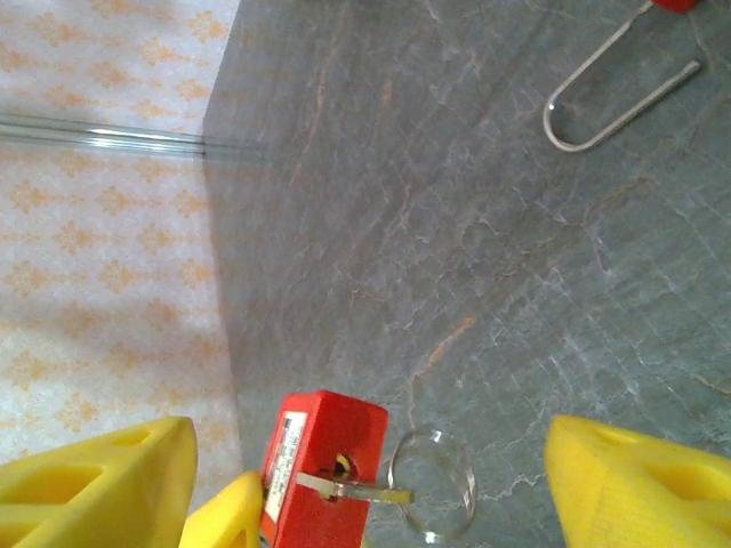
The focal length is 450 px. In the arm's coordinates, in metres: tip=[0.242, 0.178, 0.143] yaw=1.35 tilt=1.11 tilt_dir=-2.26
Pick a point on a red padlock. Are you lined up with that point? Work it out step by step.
Red padlock: pixel (326, 428)
Where the gripper would land, going straight down: (690, 362)
Error right in the picture ~ -0.018 m
Error up in the picture ~ -0.003 m
Picture right, in the arm's axes = (cos(yaw), sin(yaw)) = (cos(1.35), sin(1.35)) = (0.219, 0.976)
Picture up, in the arm's axes = (-sin(yaw), cos(yaw)) = (-0.976, 0.219)
Move = error right * picture right + error up * picture up = -0.018 * (0.219, 0.976) + (-0.003) * (-0.976, 0.219) = (-0.001, -0.018) m
Goal = tip + move = (0.242, 0.178) + (-0.001, -0.018) = (0.241, 0.160) m
Distance to move = sqrt((-0.001)**2 + (-0.018)**2) = 0.018 m
Lined up (within 0.02 m)? 0.018 < 0.02, so yes
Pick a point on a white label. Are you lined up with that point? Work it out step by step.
White label: pixel (292, 428)
Where the gripper would land, going straight down: (690, 362)
Error right in the picture ~ -0.035 m
Error up in the picture ~ -0.009 m
Picture right, in the arm's axes = (cos(yaw), sin(yaw)) = (cos(1.35), sin(1.35)) = (0.219, 0.976)
Picture up, in the arm's axes = (-sin(yaw), cos(yaw)) = (-0.976, 0.219)
Move = error right * picture right + error up * picture up = -0.035 * (0.219, 0.976) + (-0.009) * (-0.976, 0.219) = (0.001, -0.036) m
Goal = tip + move = (0.242, 0.178) + (0.001, -0.036) = (0.243, 0.142) m
Distance to move = sqrt(0.001**2 + (-0.036)**2) = 0.036 m
Lined up (within 0.02 m)? 0.036 >= 0.02, so no
